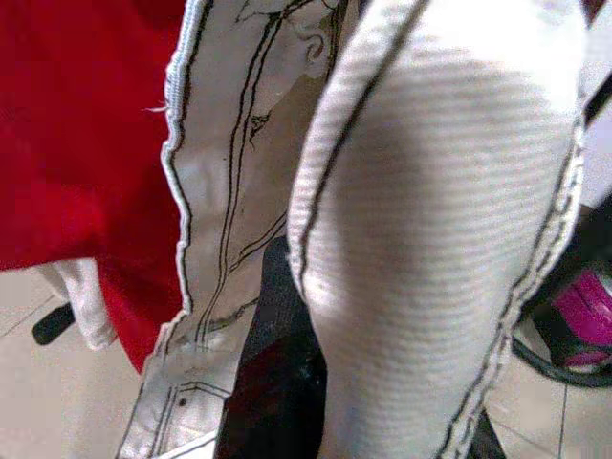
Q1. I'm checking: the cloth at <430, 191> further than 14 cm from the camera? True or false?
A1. false

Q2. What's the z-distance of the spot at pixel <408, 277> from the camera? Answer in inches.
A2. Approximately 2.4 in.

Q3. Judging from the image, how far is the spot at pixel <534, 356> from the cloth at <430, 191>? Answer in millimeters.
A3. Best guess: 1009 mm.

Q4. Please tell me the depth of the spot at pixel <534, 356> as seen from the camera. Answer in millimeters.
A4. Close to 873 mm.

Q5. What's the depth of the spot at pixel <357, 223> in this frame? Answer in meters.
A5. 0.062 m.

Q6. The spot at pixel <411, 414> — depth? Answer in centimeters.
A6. 6.6 cm or so.

